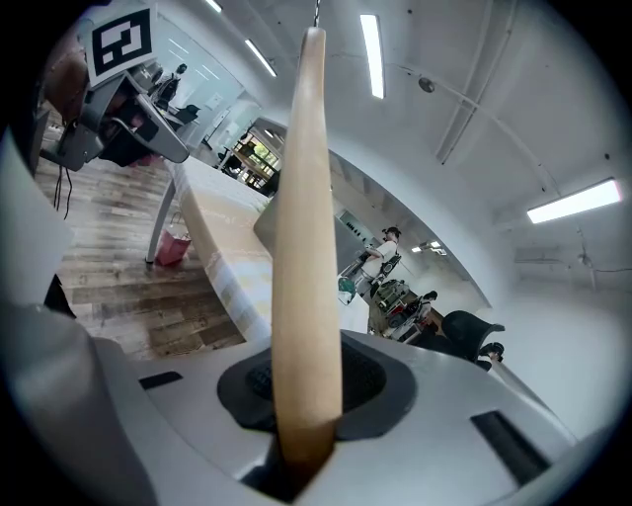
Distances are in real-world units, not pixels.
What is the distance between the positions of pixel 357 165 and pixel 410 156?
117.8 centimetres

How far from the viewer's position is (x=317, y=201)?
0.071 meters

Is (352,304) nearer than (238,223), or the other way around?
(238,223)

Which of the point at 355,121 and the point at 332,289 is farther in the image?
the point at 355,121

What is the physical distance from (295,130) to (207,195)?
615 millimetres

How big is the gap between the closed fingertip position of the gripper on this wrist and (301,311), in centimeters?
5.8

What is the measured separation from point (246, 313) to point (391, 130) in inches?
166.72

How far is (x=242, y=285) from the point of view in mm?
330

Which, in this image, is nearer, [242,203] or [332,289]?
[332,289]

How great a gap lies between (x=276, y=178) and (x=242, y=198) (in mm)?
2328

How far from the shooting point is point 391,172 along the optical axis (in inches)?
107.72

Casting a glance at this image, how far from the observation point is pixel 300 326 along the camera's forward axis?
55 mm

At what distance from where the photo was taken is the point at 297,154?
7.7cm

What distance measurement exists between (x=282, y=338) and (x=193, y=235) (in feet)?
1.683

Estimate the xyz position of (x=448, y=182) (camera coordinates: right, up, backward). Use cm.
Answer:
(269.1, 149.1, -230.8)

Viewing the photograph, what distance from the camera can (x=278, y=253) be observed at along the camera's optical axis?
2.58 inches

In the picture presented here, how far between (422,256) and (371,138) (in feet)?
13.431

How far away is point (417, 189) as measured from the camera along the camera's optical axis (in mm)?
2561

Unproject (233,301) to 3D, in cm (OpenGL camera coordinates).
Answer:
(-19.9, -11.1, -31.3)

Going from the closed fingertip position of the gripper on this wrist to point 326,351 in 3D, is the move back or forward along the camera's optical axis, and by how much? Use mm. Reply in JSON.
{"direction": "back", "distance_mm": 52}

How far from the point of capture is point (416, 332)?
319.5 cm

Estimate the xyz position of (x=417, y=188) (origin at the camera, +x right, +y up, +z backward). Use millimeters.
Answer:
(2011, 1349, -2561)

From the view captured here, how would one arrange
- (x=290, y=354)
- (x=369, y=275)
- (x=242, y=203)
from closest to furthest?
(x=290, y=354) < (x=242, y=203) < (x=369, y=275)

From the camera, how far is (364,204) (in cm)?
472.8

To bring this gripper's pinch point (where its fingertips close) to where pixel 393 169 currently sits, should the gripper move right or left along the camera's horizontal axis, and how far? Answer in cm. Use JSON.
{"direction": "right", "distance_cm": 160.3}

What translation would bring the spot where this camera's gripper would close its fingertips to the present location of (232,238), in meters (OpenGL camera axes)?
(-0.269, 0.104, -0.332)

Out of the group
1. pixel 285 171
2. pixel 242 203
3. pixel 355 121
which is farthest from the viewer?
pixel 355 121
